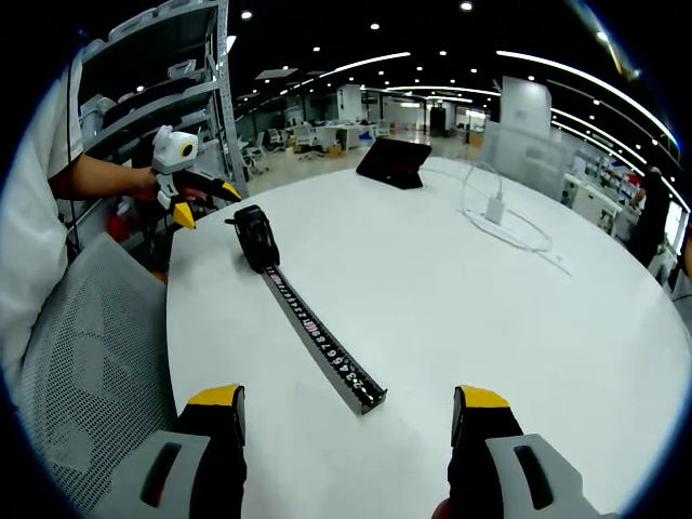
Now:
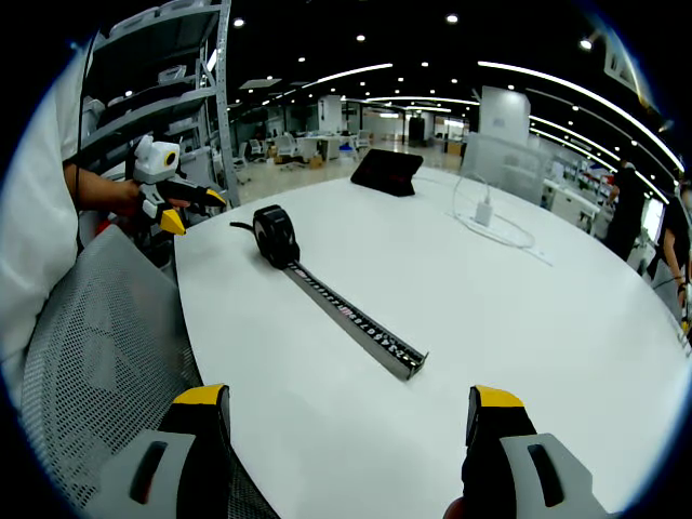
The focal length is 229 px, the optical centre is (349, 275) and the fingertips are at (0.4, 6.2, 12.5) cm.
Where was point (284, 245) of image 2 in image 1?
[263, 248]
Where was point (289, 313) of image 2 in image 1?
[260, 321]
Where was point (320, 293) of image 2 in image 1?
[289, 303]
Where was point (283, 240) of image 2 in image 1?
[261, 243]
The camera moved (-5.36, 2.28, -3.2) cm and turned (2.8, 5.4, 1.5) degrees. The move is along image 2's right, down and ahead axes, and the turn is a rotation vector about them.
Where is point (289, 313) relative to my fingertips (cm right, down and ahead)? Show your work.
In image 1: (260, 321)
Lens distortion: too large to triangulate
Estimated depth ≈ 25.7 cm
Right of the camera ≈ -7.0 cm
Down from the camera ≈ 4.4 cm
From the fingertips = (right, down, depth) - fingertips = (-7.0, 4.4, 25.7) - (0.4, 6.2, 12.5) = (-7.4, -1.8, 13.2) cm
Would the fingertips close on that exact spot? no
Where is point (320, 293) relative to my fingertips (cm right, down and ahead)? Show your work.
In image 1: (289, 303)
Lens distortion: small
With the camera's turn undone = (289, 303) rotated by (-2.8, -5.4, -1.5) degrees = (266, 317)
Disparity in x = 266 - 320 = -54 px
Pixels from centre = 266 - 349 = -83 px
Depth = (focal length · move right - pixels from centre · move ahead) / disparity = (229 · (-5.36) - (-83) · (-3.2)) / (-54) = (-1227.44 - 265.6) / (-54) = -1493.04 / (-54) = 27.6 cm
Right of the camera = (x - centre x) · depth / focal length = (320 - 349) · 27.6 / 229 = -3.5 cm
Down from the camera = (y - centre y) · depth / focal length = (293 - 275) · 27.6 / 229 = 2.2 cm
From the fingertips = (right, down, depth) - fingertips = (-3.5, 2.2, 27.6) - (0.4, 6.2, 12.5) = (-3.9, -4.0, 15.1) cm
Would the fingertips close on that exact spot? no
